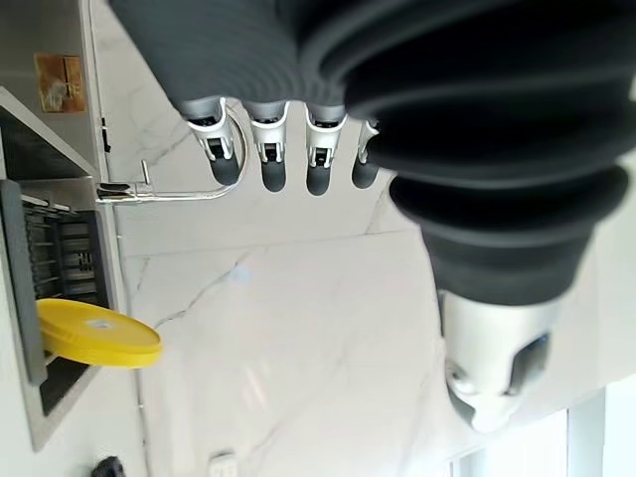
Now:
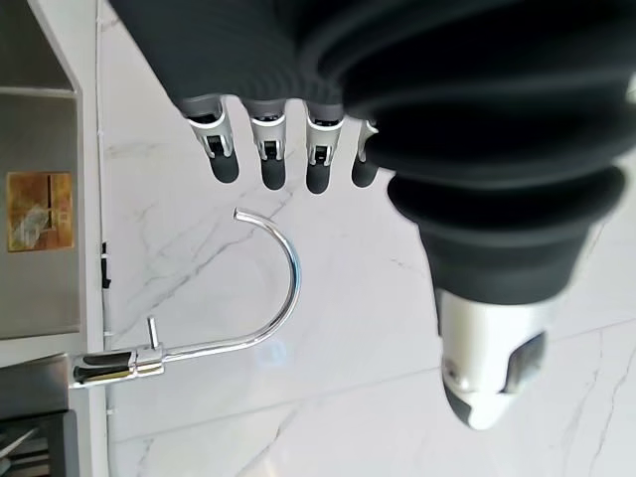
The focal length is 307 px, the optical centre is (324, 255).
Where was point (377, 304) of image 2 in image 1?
hidden
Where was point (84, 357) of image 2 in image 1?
[101, 184]
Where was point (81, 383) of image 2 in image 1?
[101, 198]
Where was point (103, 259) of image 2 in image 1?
[104, 130]
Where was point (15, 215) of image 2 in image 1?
[44, 85]
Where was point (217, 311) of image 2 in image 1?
[191, 178]
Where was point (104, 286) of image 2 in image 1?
[106, 150]
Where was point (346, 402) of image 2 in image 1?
[287, 252]
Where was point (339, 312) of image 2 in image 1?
[285, 190]
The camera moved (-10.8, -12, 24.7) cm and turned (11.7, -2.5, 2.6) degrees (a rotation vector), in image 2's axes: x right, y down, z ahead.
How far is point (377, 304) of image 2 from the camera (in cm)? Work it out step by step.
Same point in image 1: hidden, so can't triangulate
Depth by eye ≈ 67.8 cm
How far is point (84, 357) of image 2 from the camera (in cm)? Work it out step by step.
Same point in image 1: (101, 184)
Lens distortion: small
With the camera's turn undone = (101, 184) rotated by (-11.7, 2.5, -2.6) degrees = (124, 258)
Shift in y = 258 − 357 = -99 px
Pixels from centre = 258 − 255 = 3 px
Depth = (focal length × move down − pixels from centre × move ahead) ÷ shift = (307 × (-12) − 3 × 24.7) ÷ (-99) = (-3684 − 74.1) ÷ (-99) = -3758.1 ÷ (-99) = 38.0 cm
